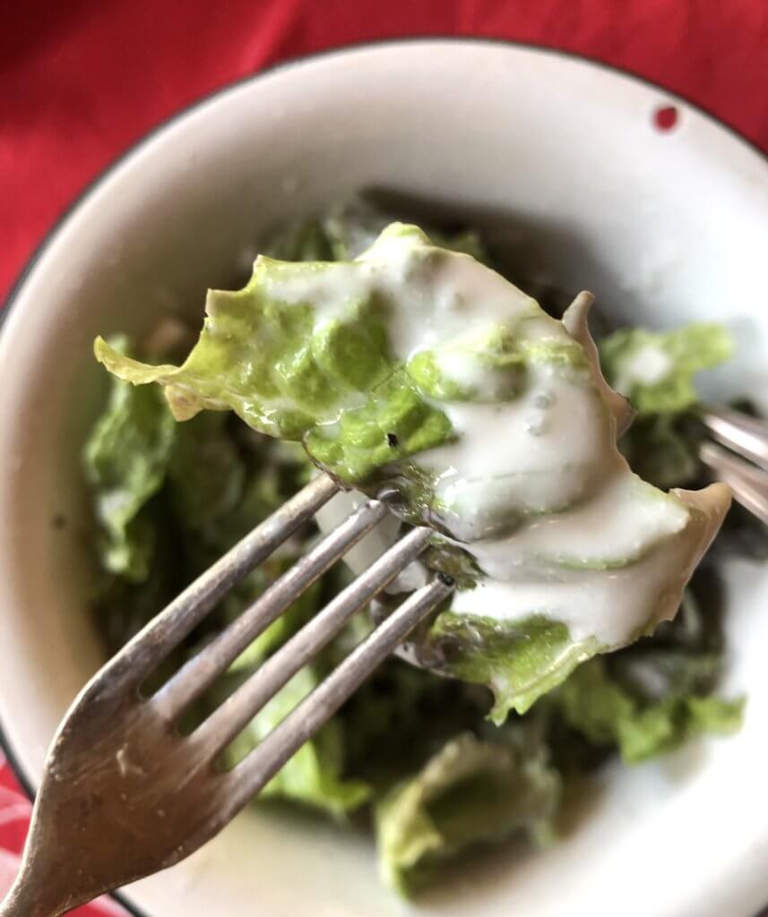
- Need to know the nearer one: the chopped lettuce piece at pixel (302, 371) or the green lettuce leaf at pixel (128, 474).
a) the green lettuce leaf b) the chopped lettuce piece
- b)
- Judging by depth only, is the white sauce pool nearer to the viewer than the spot at pixel (450, 705)?
a) Yes b) No
- a)
- Depth reading at the fork tine at pixel (331, 694)?
a) 14.7 centimetres b) 22.7 centimetres c) 35.1 centimetres d) 54.3 centimetres
- b)
- For this image, determine the depth of the spot at pixel (236, 463).
a) 30.3 centimetres b) 16.4 centimetres c) 55.9 centimetres
- a)
- What distance is there between the chopped lettuce piece at pixel (302, 371) and the white sauce pool at pixel (530, 453)?
a) 3.5 centimetres b) 5.0 centimetres
- a)
- So how far away from us is the spot at pixel (38, 544) in this picture?
a) 58.3 centimetres b) 26.7 centimetres c) 12.2 centimetres
- b)
- If you stretched a string from the fork tine at pixel (331, 694) straight to the spot at pixel (38, 544), how long would it be?
a) 7.0 centimetres b) 51.3 centimetres c) 13.6 centimetres d) 26.5 centimetres
- a)
- Are the camera and the spot at pixel (706, 185) separated by more than 60 centimetres?
a) Yes b) No
- b)
